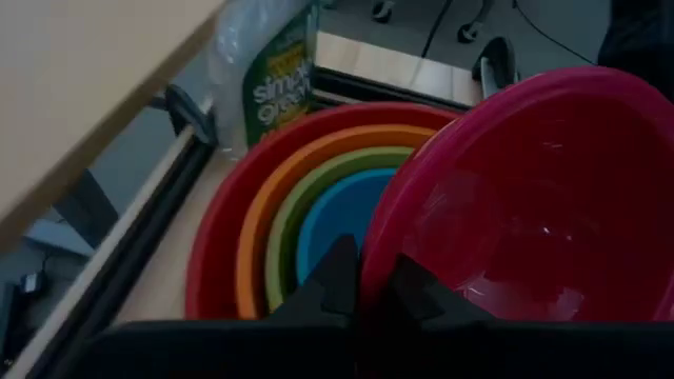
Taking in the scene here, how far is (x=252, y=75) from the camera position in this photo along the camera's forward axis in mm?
248

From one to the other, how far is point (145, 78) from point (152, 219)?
0.15m

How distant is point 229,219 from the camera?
0.18 metres

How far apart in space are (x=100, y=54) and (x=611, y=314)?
44.4 centimetres

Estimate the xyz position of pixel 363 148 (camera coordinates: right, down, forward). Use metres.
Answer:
(0.017, -0.030, 0.237)

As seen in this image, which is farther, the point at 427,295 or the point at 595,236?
the point at 595,236

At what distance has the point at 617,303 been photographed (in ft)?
0.43

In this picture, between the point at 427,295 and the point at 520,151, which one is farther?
the point at 520,151

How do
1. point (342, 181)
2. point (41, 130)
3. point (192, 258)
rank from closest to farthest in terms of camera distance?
point (192, 258) < point (342, 181) < point (41, 130)

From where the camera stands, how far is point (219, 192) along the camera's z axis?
0.18 m

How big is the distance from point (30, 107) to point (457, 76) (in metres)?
0.46

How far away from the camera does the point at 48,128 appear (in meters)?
0.28

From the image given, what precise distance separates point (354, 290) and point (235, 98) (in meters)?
0.22

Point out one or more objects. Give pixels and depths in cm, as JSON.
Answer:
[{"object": "blue bowl", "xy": [332, 216], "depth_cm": 21.8}, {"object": "red bowl", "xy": [216, 246], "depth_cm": 17.0}, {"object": "orange bowl", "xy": [258, 226], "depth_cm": 18.9}, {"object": "lime green bowl", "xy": [290, 216], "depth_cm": 20.5}, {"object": "pink bowl", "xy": [537, 200], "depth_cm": 13.0}]

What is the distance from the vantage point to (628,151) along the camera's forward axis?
11.7 centimetres

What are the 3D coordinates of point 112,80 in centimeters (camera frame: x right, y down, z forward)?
(-21.5, -10.6, 32.0)

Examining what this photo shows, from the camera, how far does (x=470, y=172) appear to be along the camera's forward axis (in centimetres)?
12.1

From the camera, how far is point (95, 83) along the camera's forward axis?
315mm
